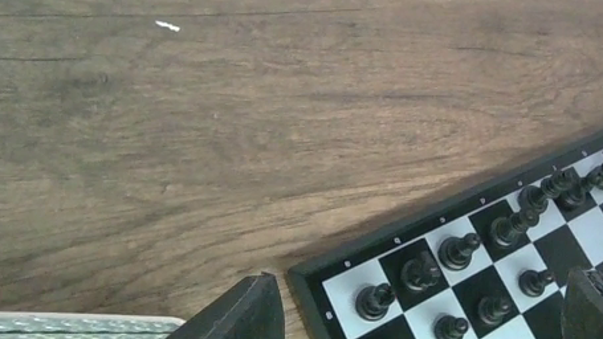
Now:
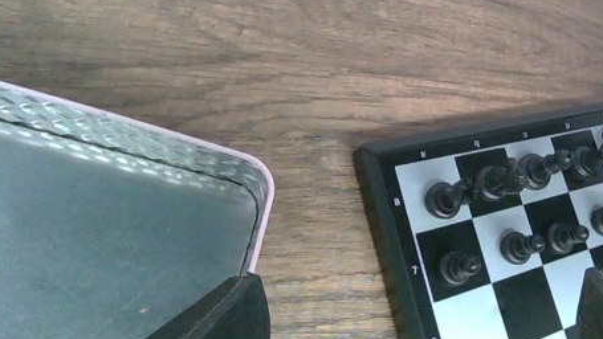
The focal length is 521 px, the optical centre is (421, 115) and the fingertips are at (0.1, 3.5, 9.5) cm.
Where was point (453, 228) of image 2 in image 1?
[387, 326]
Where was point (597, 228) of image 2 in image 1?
[525, 291]
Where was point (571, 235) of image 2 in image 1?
[496, 307]
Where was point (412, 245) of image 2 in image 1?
out of view
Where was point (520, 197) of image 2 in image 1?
[446, 281]
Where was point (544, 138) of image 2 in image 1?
[461, 218]
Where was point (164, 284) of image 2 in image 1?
out of view
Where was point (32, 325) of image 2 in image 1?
out of view
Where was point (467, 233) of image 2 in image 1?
[400, 328]
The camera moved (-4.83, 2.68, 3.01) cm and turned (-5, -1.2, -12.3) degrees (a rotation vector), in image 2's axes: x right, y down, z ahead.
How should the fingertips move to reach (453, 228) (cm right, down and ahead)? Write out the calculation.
Match in image 1: (387, 326)
Lens distortion: small
Without the rotation = (387, 326) rotated by (5, 1.2, 12.3) degrees = (361, 264)
Disparity in x = 361 - 453 = -92 px
Pixels from centre = 361 - 421 = -60 px
Depth = (focal length * move right - pixels from centre * move ahead) / disparity = (521 * (-4.83) - (-60) * 3.01) / (-92) = (-2516.43 - (-180.6)) / (-92) = -2335.83 / (-92) = 25.4 cm
Right of the camera = (x - centre x) * depth / focal length = (453 - 421) * 25.4 / 521 = 1.6 cm
Down from the camera = (y - centre y) * depth / focal length = (228 - 115) * 25.4 / 521 = 5.5 cm
Offset = (right, down, depth) - fingertips = (1.6, 5.5, 25.4) - (0.1, 3.5, 9.5) = (1.5, 2.0, 15.9) cm
If I closed now, would that point be between the fingertips? no
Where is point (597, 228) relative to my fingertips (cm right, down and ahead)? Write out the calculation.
Match in image 1: (525, 291)
Lens distortion: small
Without the rotation = (525, 291) rotated by (5, 1.2, 12.3) degrees = (499, 261)
Disparity in x = 499 - 597 = -98 px
Pixels from centre = 499 - 421 = 78 px
Depth = (focal length * move right - pixels from centre * move ahead) / disparity = (521 * (-4.83) - 78 * 3.01) / (-98) = (-2516.43 - 234.78) / (-98) = -2751.21 / (-98) = 28.1 cm
Right of the camera = (x - centre x) * depth / focal length = (597 - 421) * 28.1 / 521 = 9.5 cm
Down from the camera = (y - centre y) * depth / focal length = (228 - 115) * 28.1 / 521 = 6.1 cm
Offset = (right, down, depth) - fingertips = (9.5, 6.1, 28.1) - (0.1, 3.5, 9.5) = (9.4, 2.6, 18.6) cm
If I closed now, would that point be between the fingertips? no
